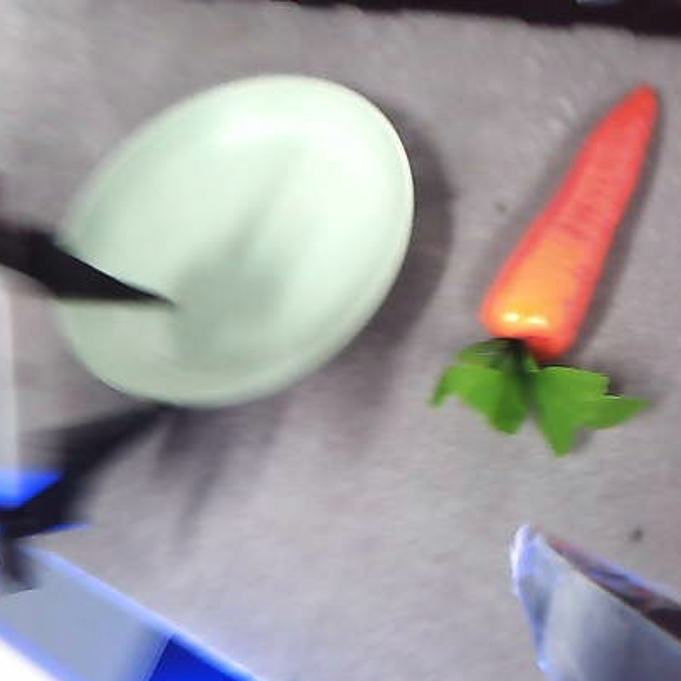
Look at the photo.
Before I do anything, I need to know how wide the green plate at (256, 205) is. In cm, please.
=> ~20.3 centimetres
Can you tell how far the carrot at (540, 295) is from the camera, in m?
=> ~0.316 metres
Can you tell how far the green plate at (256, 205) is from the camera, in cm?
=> ~42.6 centimetres
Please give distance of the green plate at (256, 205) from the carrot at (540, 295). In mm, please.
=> ~174 millimetres
